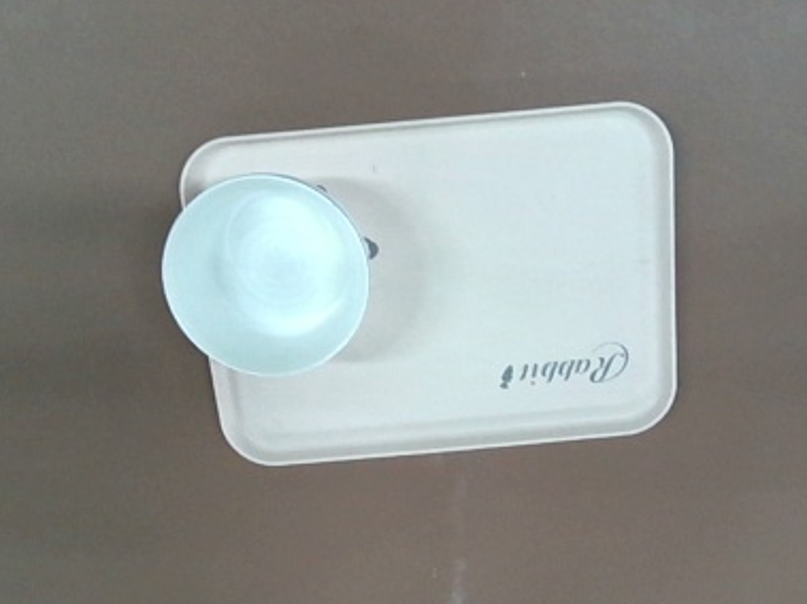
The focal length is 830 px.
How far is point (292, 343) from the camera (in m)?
0.517
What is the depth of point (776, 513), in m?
0.590
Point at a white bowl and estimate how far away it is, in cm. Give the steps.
Location: (267, 258)
Opposite edges: (162, 275), (367, 275)
Apparent size = 367 - 162 = 205 px
True size ≈ 11.8 cm
Distance = focal length × true size / apparent size = 830 × 11.8 / 205 = 47.8 cm
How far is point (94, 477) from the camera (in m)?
0.575
